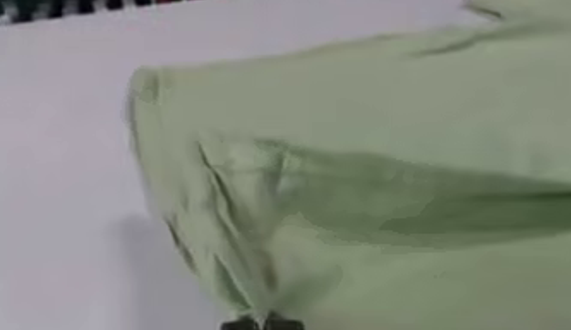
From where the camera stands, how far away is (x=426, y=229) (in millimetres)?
330

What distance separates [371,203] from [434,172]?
45 mm

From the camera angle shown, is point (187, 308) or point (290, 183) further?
point (290, 183)

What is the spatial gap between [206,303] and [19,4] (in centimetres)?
136.2

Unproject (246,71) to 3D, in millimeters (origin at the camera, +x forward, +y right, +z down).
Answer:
(485, -35, -79)

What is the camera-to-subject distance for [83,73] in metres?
0.506

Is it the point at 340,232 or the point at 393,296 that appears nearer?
the point at 393,296

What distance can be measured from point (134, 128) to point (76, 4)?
114.2 centimetres

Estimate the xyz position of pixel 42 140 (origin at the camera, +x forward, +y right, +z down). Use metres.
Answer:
(0.417, -0.186, -0.019)

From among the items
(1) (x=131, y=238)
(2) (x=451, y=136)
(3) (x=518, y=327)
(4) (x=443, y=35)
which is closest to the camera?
(3) (x=518, y=327)

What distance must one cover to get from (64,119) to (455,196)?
0.977 ft

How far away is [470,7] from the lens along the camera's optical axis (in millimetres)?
601

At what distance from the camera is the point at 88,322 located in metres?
0.274

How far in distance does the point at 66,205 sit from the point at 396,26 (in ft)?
1.187

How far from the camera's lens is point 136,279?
298mm

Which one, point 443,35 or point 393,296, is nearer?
point 393,296

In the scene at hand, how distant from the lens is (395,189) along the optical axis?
34.6 centimetres

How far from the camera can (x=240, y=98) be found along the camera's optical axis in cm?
44.9

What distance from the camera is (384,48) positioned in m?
0.510

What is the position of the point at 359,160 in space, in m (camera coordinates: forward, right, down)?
(0.369, 0.046, -0.002)

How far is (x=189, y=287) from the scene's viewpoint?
0.961ft

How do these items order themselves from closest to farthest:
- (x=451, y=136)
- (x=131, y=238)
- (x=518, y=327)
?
1. (x=518, y=327)
2. (x=131, y=238)
3. (x=451, y=136)

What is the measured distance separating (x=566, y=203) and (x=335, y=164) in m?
0.134
